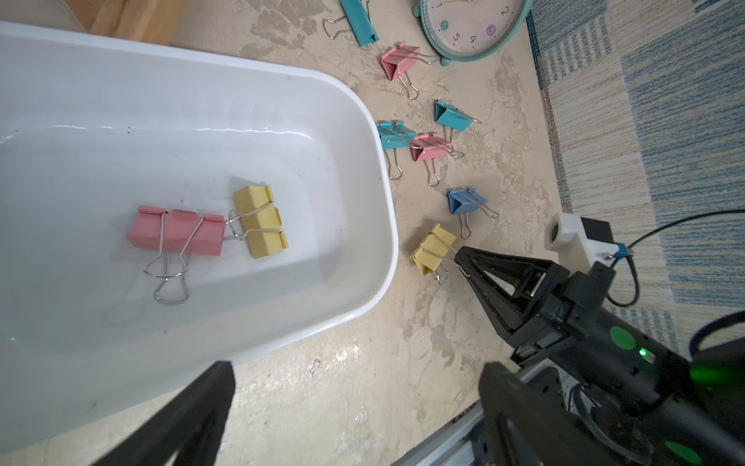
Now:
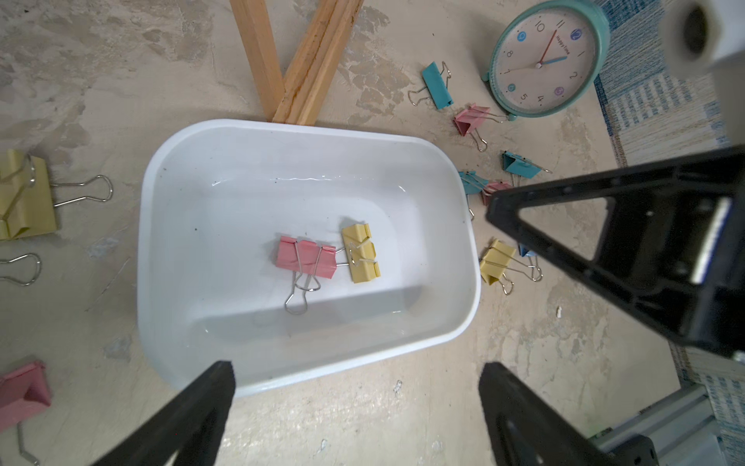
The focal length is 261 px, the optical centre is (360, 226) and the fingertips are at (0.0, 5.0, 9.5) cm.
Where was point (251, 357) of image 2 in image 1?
[107, 366]
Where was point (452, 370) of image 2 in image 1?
[377, 338]
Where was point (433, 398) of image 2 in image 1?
[356, 370]
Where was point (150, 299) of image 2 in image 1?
out of view
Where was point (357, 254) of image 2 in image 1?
[251, 223]
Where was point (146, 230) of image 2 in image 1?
out of view
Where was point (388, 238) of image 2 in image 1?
[299, 201]
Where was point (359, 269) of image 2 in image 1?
[258, 241]
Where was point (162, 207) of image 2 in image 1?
out of view
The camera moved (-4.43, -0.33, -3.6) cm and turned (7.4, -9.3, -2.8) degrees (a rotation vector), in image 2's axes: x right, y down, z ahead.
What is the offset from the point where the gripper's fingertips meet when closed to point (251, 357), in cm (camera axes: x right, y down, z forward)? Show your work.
In image 1: (107, 366)
Lens distortion: small
Corrected for the turn = (107, 366) rotated by (-7.4, 9.3, 2.8) degrees = (158, 379)
Parallax in x = 158 − 251 = -93 px
Pixels from centre = 158 − 360 = -202 px
Depth = (focal length × move right − pixels from centre × move ahead) ÷ parallax = (261 × (-4.43) − (-202) × (-3.6)) ÷ (-93) = (-1156.23 − 727.2) ÷ (-93) = -1883.43 ÷ (-93) = 20.3 cm
Right of the camera ≈ -8.5 cm
Down from the camera ≈ 9.6 cm
From the fingertips = (right, down, depth) − fingertips = (-8.5, 9.6, 20.3) − (0.0, 5.0, 9.5) = (-8.5, 4.6, 10.8) cm
Would the fingertips close on that exact spot? no
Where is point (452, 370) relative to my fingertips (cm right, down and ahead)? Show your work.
In image 1: (377, 338)
Lens distortion: small
Corrected for the turn = (377, 338) rotated by (-7.4, 9.3, 2.8) degrees = (416, 386)
Parallax in x = 416 − 452 = -36 px
Pixels from centre = 416 − 360 = 56 px
Depth = (focal length × move right − pixels from centre × move ahead) ÷ parallax = (261 × (-4.43) − 56 × (-3.6)) ÷ (-36) = (-1156.23 − (-201.6)) ÷ (-36) = -954.63 ÷ (-36) = 26.5 cm
Right of the camera ≈ 9.4 cm
Down from the camera ≈ 13.7 cm
From the fingertips = (right, down, depth) − fingertips = (9.4, 13.7, 26.5) − (0.0, 5.0, 9.5) = (9.4, 8.7, 17.0) cm
Would the fingertips close on that exact spot? no
